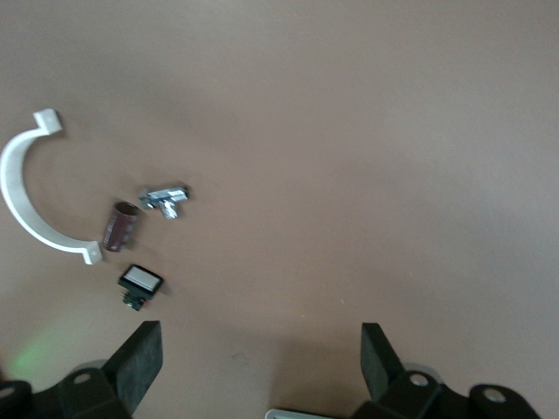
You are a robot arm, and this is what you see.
the brown cylinder less than 70 centimeters from the end effector fingertips
Write 1 for yes and 0 for no. 1
Need depth of the white curved clip from the camera. Use cm. Digits only. 43.9
what sideways move puts the gripper in line with the white curved clip in cm? Digits only. Use signs: + is right. -33.1
